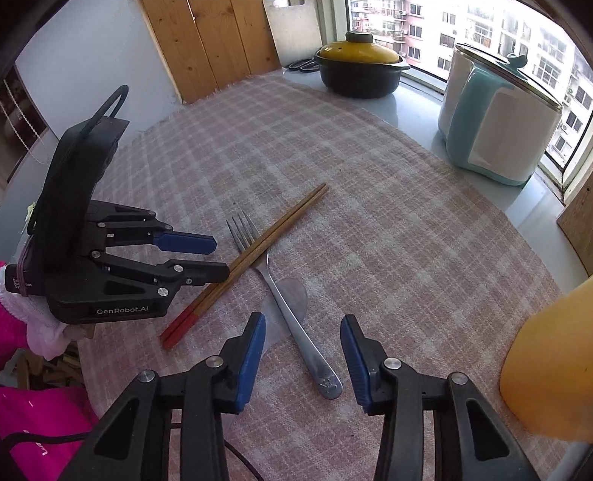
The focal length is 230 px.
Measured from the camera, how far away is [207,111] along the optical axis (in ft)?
1.330

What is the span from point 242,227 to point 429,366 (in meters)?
0.211

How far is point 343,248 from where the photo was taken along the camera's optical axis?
0.201m

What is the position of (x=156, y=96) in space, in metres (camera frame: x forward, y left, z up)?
(0.403, 0.335, 0.355)

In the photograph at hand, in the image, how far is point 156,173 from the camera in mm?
319

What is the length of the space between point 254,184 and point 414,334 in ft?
0.731

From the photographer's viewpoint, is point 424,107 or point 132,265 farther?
point 424,107

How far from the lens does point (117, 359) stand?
0.170m

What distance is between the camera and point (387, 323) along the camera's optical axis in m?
0.162

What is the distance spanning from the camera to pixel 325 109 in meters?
0.332

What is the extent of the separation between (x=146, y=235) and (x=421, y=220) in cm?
25.2

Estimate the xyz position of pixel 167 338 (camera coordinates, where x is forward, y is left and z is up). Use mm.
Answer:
(173, 118, -87)

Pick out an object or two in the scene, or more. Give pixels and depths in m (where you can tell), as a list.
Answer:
- cutting board [294,25]
- chopsticks [252,255]: 0.203 m
- yellow cup [554,357]
- yellow lid [360,52]
- fork handle [309,346]: 0.162 m
- spoon [288,301]: 0.184 m

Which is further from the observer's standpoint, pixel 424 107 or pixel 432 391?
pixel 424 107

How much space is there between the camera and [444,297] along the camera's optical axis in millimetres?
163

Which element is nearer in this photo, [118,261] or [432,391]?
[432,391]

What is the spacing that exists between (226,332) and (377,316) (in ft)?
0.405

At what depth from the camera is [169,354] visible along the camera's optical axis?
0.559ft
